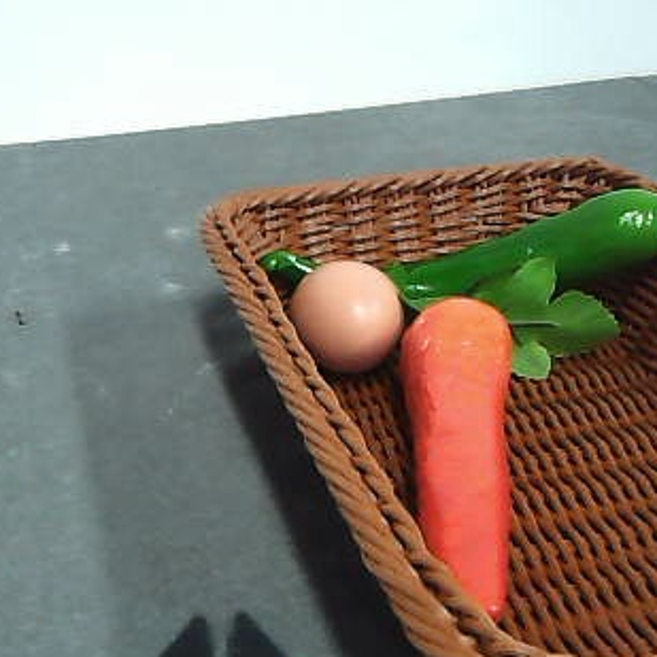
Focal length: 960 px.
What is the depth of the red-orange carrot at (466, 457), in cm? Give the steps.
Physical size ≈ 2.8 cm
Endpoints: (416, 457), (507, 458)
Size in the image = √((507 - 416)² + (458 - 457)²) = 91 px
Depth = focal length · physical size / size in the image = 960 · 2.8 / 91 = 29.5 cm
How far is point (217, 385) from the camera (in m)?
0.413
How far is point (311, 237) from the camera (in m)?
0.431
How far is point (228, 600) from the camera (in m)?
0.303
